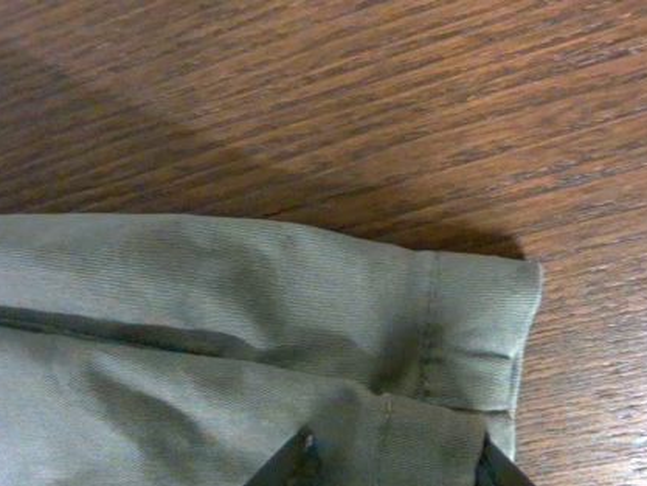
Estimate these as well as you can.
1. To reach the grey-green garment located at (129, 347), how far do I go left or right, up or down, forward or back?
Left 5.5 cm / up 1.4 cm / forward 1.8 cm.
